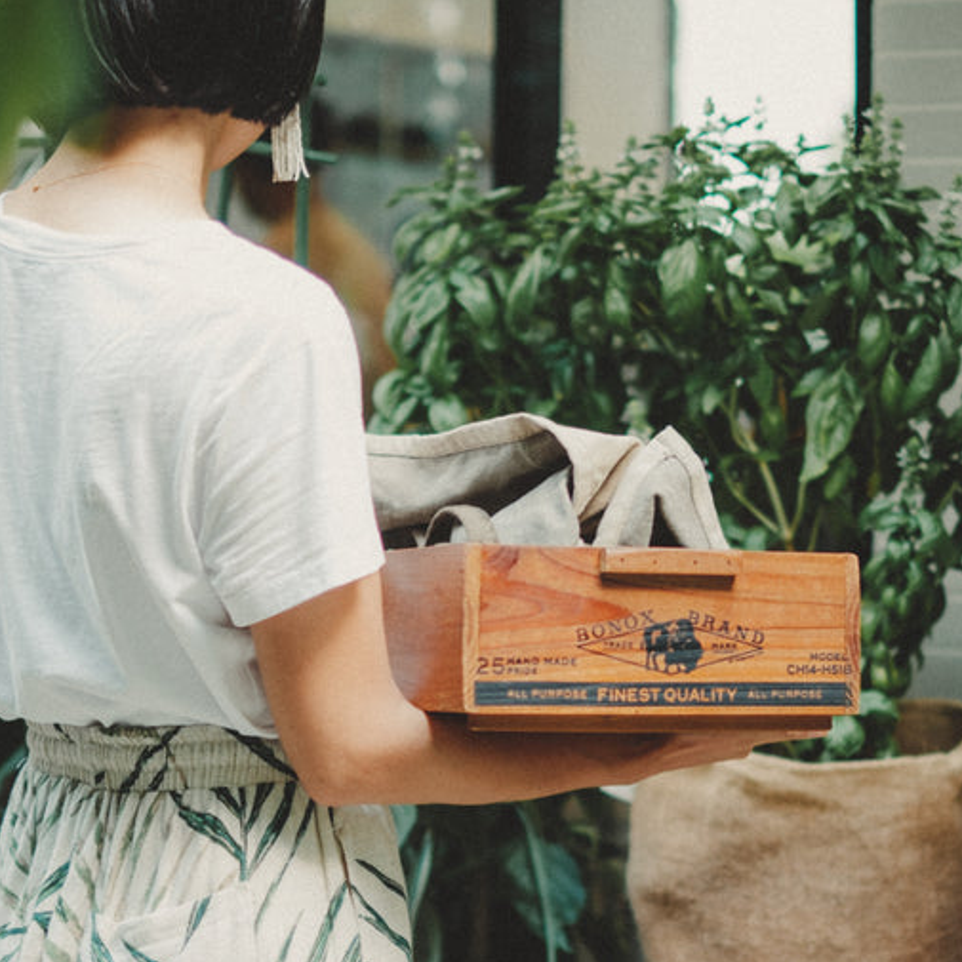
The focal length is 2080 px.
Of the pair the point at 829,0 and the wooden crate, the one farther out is the point at 829,0.
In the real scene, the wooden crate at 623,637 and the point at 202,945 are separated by 0.38 meters, point to point.
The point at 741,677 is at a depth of 1.57 meters.
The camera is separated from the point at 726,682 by 1.57 meters.
